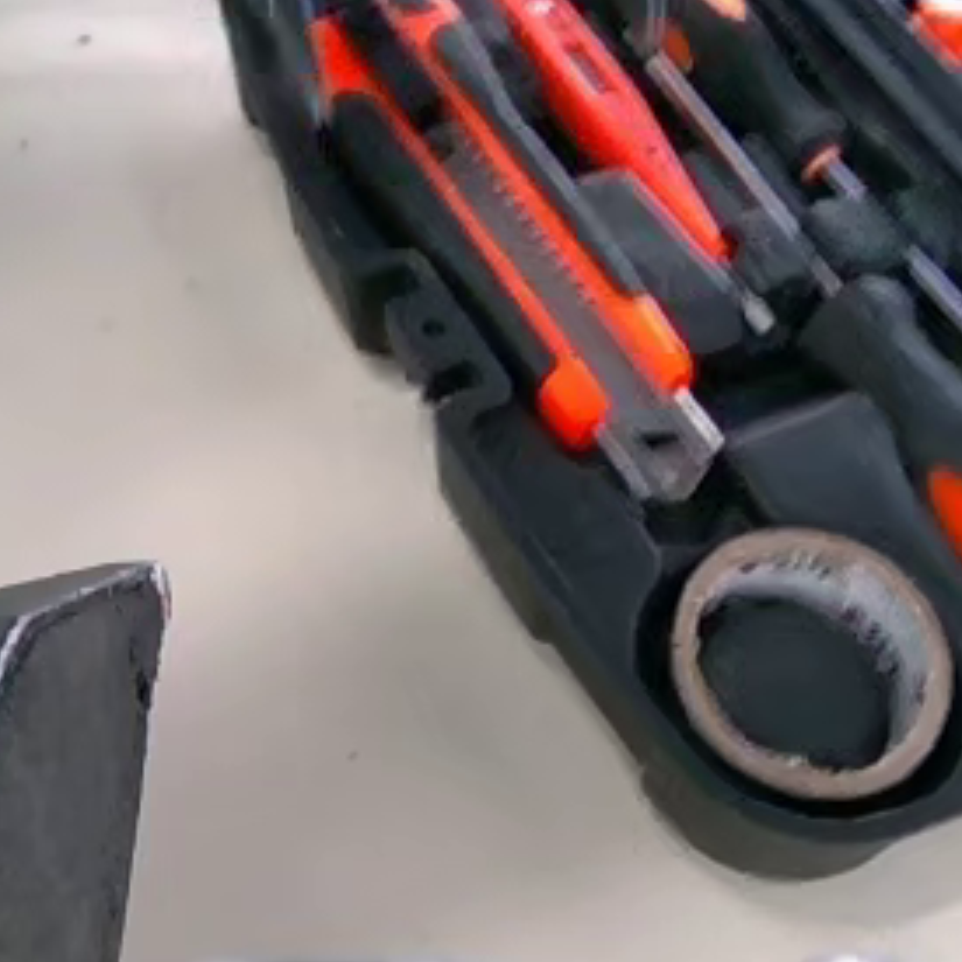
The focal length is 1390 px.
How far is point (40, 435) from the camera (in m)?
0.265
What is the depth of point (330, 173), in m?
0.298
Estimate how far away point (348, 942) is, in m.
0.216
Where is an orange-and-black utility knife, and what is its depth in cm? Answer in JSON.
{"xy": [432, 138], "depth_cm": 29.9}
